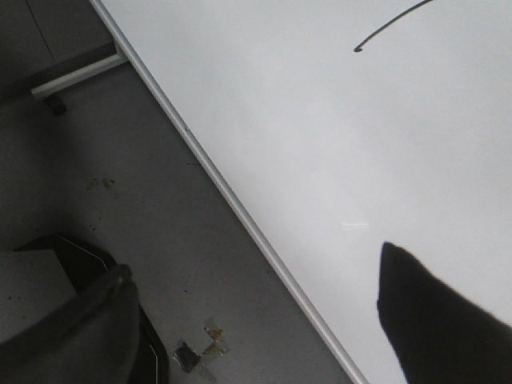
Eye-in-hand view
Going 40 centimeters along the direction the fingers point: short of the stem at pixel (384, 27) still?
No

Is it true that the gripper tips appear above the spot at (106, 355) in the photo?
Yes.

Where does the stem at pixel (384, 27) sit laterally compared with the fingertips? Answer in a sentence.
The lateral move that lines the hand up with the stem at pixel (384, 27) is 111 millimeters to the right.

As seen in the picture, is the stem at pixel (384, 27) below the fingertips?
No.

